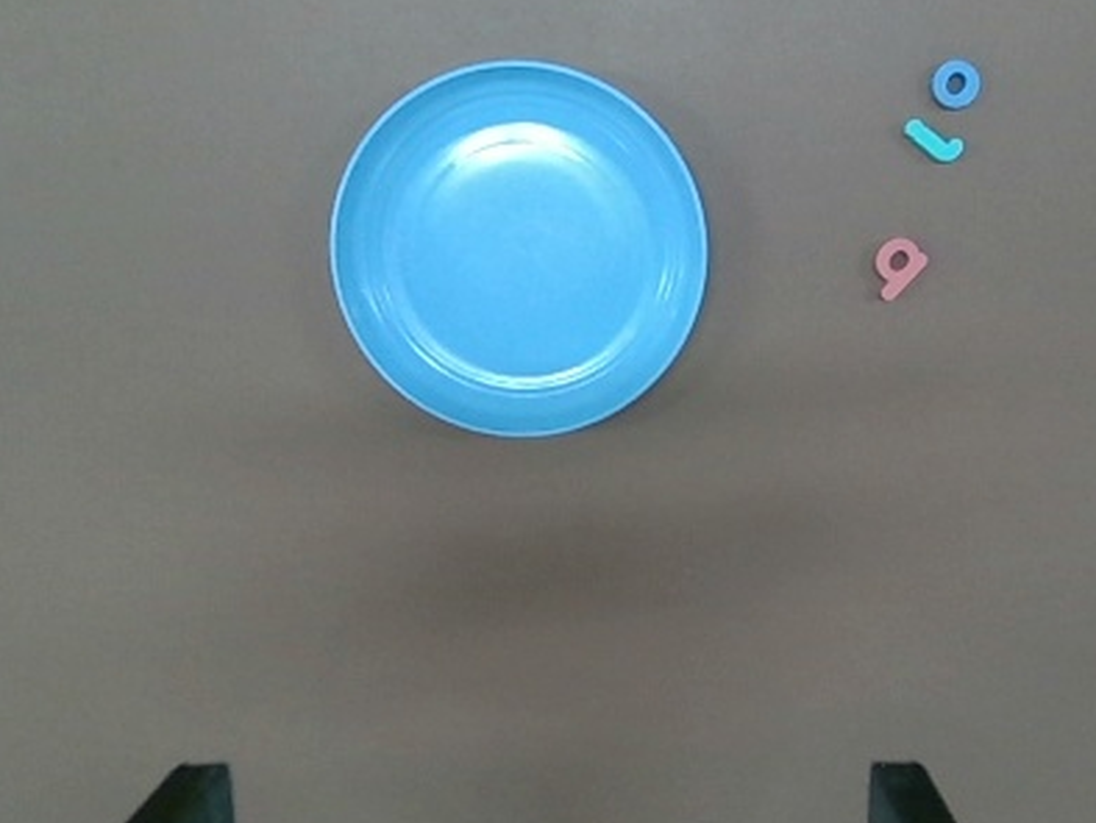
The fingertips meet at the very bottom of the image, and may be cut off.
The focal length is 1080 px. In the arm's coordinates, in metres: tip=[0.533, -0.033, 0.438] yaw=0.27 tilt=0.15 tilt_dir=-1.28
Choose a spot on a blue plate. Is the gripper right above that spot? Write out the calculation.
Blue plate: pixel (518, 229)
Going straight down, the gripper lands at: (601, 304)
Error right in the image ~ -0.044 m
Error up in the image ~ 0.041 m
Image right, in the arm's axes = (cos(yaw), sin(yaw)) = (cos(0.27), sin(0.27)) = (0.964, 0.267)
Image up, in the arm's axes = (-sin(yaw), cos(yaw)) = (-0.267, 0.964)
Move = error right * image right + error up * image up = -0.044 * (0.964, 0.267) + 0.041 * (-0.267, 0.964) = (-0.053, 0.028) m
Target = tip + move = (0.533, -0.033) + (-0.053, 0.028) = (0.480, -0.005) m
Length of the move = sqrt((-0.053)**2 + 0.028**2) = 0.060 m
Lined up (within 0.02 m)? 0.060 >= 0.02, so no
